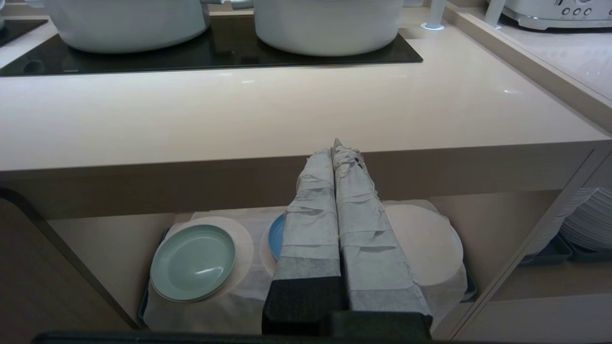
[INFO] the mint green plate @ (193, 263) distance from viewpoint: 719 mm
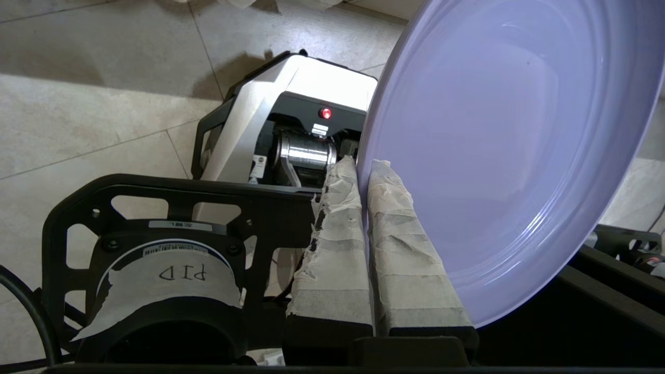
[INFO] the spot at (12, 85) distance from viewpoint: 761 mm
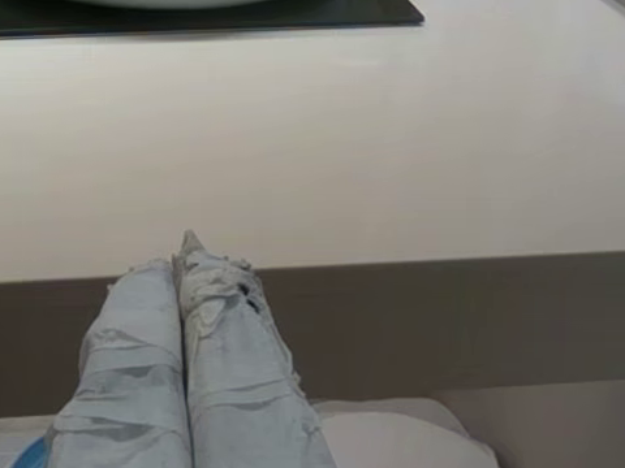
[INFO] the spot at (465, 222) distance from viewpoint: 436 mm
